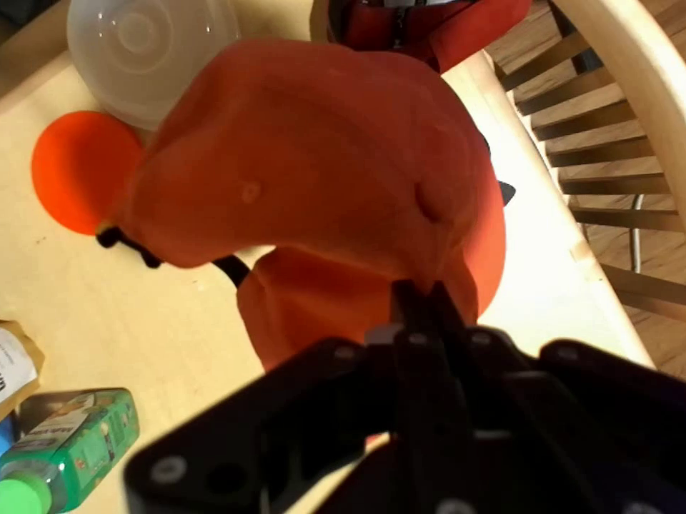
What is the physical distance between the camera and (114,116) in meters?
0.624

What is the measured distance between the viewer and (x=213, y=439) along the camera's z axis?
3.60 inches

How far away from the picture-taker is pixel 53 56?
2.312ft

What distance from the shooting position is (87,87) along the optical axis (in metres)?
0.585

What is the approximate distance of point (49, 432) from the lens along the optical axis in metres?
0.585

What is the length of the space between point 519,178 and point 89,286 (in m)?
0.559

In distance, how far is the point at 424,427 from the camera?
3.52 inches

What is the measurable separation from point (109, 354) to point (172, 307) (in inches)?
4.48

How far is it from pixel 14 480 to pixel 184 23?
0.496 m

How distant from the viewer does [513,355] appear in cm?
12.3

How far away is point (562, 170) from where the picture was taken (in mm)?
810

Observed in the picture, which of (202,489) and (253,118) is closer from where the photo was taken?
(202,489)

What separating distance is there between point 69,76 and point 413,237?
0.621 meters

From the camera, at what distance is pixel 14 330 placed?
0.679 meters

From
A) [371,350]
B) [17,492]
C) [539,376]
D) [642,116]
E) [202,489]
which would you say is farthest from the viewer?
[642,116]

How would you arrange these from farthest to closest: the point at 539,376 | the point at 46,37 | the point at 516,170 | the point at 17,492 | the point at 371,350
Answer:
the point at 46,37
the point at 516,170
the point at 17,492
the point at 371,350
the point at 539,376

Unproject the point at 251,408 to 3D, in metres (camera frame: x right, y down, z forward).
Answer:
(-0.018, 0.029, 0.100)

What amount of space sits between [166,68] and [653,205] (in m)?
0.601

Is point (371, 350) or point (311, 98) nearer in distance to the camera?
point (371, 350)

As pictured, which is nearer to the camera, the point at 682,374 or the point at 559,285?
the point at 559,285

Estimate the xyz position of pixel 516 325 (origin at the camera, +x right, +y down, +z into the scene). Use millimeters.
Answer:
(213, 85, 656)

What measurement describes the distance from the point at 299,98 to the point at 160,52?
47.4cm

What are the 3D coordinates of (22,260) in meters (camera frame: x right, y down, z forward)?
(-0.424, 0.004, 0.677)
